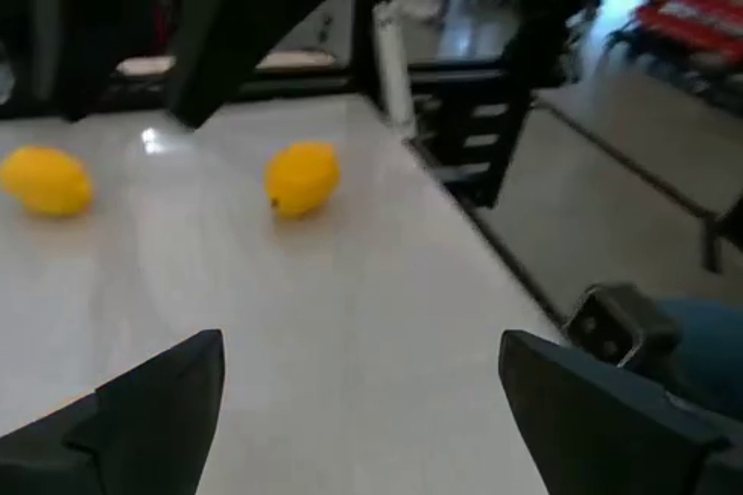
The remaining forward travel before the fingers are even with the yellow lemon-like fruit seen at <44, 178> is 26.9 cm.
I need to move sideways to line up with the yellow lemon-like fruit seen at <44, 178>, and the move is 21.6 cm to the left.
